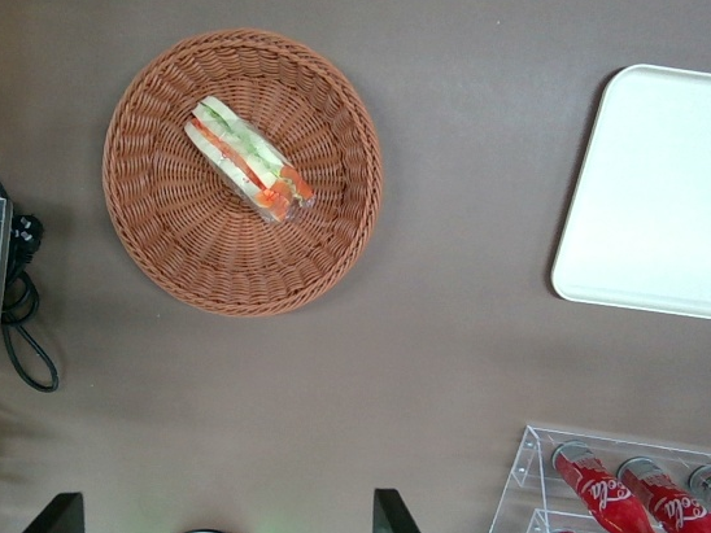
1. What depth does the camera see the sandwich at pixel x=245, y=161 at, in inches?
18.3 in
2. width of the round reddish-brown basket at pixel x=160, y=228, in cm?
28.8 cm
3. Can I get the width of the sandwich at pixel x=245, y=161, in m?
0.051 m
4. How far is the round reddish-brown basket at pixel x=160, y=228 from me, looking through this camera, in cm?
57.4 cm
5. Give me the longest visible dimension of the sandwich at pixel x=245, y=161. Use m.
0.142 m
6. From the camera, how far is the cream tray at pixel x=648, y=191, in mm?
575 mm
